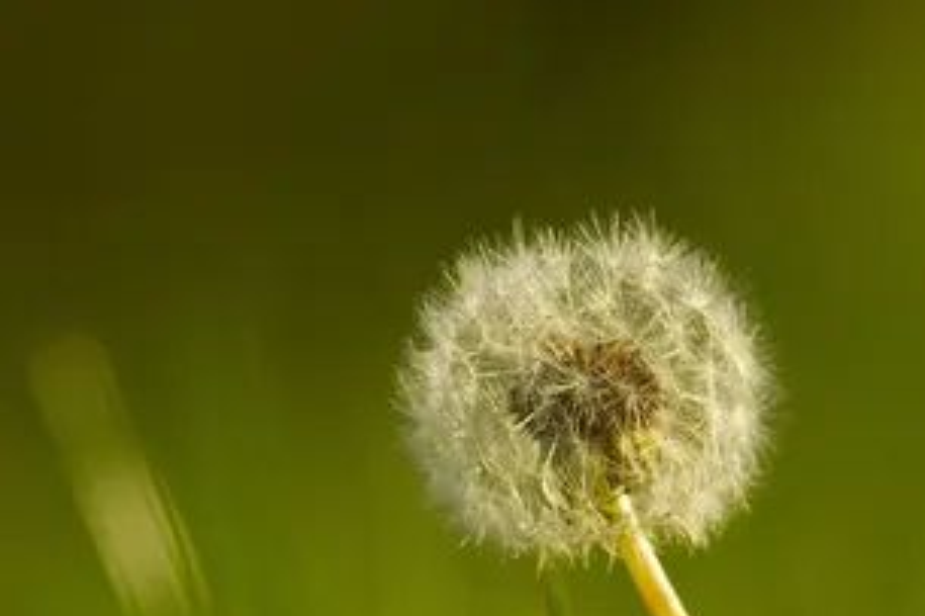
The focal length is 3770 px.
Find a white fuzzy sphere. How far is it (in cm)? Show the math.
Location: (586, 389)
Opposite edges: (401, 396), (771, 386)
Size in pixels = √((771 − 401)² + (396 − 386)²) = 370 px
Real size ≈ 4.2 cm
Distance = focal length × real size / size in pixels = 3770 × 4.2 / 370 = 42.8 cm
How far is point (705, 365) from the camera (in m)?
0.44
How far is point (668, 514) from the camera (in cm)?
42.3
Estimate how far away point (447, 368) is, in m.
0.43
